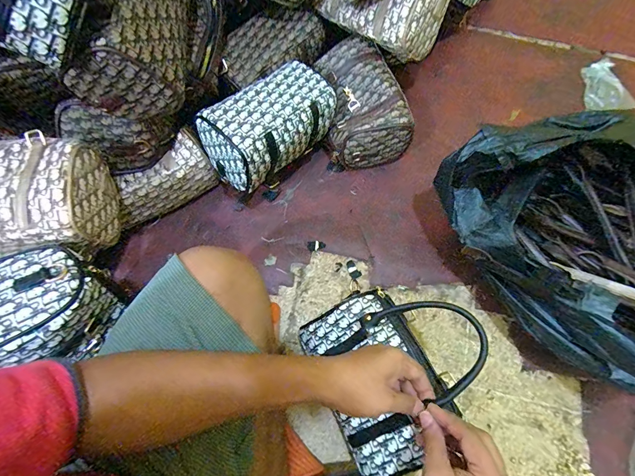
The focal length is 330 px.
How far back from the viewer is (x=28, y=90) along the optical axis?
1.762 feet

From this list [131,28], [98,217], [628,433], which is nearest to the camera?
[131,28]

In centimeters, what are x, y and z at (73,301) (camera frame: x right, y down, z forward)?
(-28.1, 7.3, 38.1)

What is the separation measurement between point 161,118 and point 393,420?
534mm

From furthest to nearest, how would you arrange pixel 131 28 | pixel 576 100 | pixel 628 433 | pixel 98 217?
pixel 576 100, pixel 628 433, pixel 98 217, pixel 131 28

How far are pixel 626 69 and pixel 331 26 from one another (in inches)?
28.41

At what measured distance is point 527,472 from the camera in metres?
0.52

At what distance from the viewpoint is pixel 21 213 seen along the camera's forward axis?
424mm

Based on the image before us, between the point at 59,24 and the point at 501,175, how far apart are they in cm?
60.6

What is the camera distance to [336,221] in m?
0.65

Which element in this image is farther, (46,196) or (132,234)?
(132,234)

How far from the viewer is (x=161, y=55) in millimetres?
427

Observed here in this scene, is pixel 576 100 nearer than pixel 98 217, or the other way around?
pixel 98 217

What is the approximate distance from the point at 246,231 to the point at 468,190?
40.5 cm

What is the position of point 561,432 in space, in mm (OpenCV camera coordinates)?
(397, 318, 539)

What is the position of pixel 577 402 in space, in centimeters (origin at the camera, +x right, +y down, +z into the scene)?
(43.5, 27.5, 55.4)

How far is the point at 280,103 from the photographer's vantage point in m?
0.54

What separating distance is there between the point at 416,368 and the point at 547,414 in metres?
0.36

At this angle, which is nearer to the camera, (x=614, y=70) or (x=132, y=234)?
(x=132, y=234)

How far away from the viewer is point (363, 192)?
2.229 ft

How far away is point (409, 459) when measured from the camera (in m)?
0.38

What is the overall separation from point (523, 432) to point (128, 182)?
78.2 cm

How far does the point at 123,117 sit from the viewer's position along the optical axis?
0.51 meters
